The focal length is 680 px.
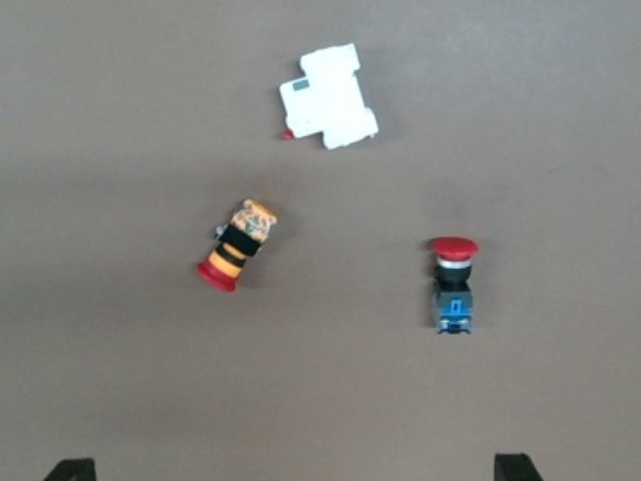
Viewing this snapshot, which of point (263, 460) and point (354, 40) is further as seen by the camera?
point (263, 460)

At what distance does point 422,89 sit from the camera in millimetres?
563

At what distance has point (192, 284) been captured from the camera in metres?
0.607

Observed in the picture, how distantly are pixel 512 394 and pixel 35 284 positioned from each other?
446 millimetres

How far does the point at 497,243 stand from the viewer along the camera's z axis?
59.0cm

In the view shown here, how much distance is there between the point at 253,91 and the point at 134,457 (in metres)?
0.360

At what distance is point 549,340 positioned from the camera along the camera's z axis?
60.9cm

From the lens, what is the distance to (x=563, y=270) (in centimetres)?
59.4

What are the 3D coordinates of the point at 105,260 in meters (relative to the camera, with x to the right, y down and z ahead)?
(-0.191, 0.017, 0.604)

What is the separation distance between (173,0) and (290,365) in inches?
13.08

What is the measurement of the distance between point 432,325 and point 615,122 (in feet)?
0.775

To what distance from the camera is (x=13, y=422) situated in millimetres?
642

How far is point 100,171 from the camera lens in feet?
1.925

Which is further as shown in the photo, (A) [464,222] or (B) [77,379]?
(B) [77,379]

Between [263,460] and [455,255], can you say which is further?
[263,460]

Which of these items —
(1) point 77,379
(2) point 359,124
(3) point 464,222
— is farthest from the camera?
(1) point 77,379

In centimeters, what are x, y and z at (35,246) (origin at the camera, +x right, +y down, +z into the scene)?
(-25.2, 0.5, 60.4)

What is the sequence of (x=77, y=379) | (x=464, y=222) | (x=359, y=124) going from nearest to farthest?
(x=359, y=124), (x=464, y=222), (x=77, y=379)

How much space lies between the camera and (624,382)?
2.019ft

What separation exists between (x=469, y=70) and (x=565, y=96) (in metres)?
0.085

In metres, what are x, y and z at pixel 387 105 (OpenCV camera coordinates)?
(0.057, -0.114, 0.567)

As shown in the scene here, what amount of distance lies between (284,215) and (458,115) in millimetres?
172

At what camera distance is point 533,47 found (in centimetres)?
55.2
